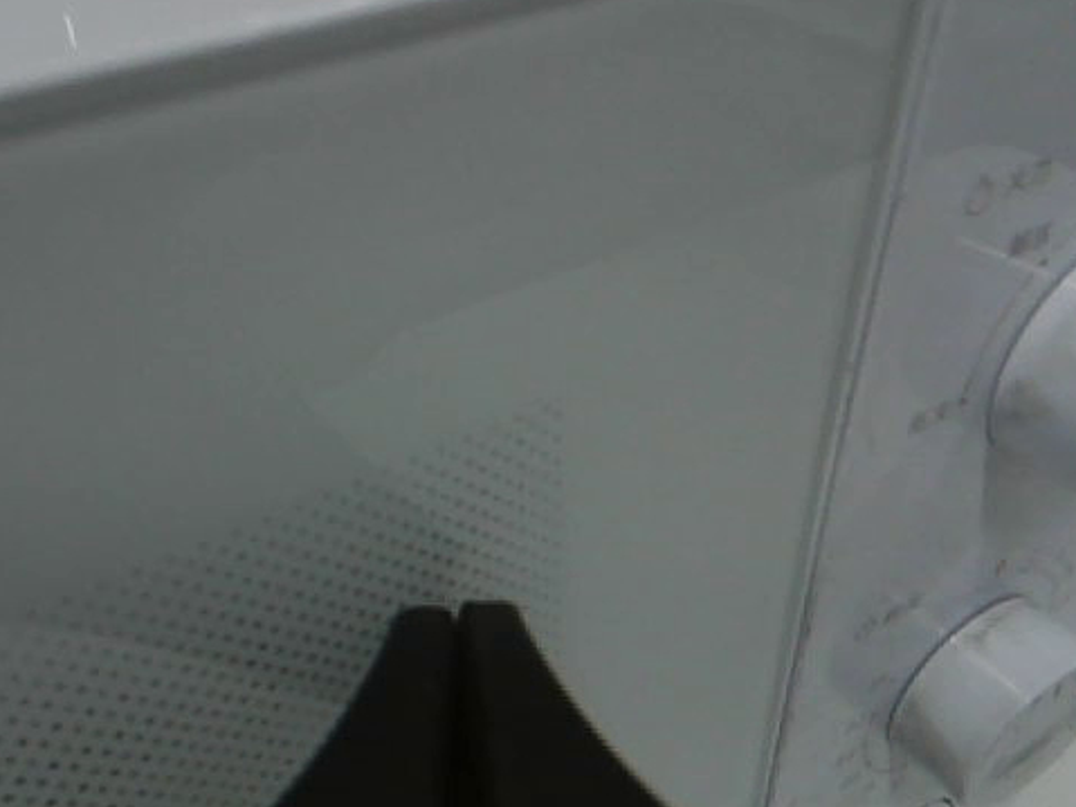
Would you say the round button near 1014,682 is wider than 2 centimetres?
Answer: Yes.
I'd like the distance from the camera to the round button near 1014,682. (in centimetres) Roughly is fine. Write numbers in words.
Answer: Eighteen centimetres.
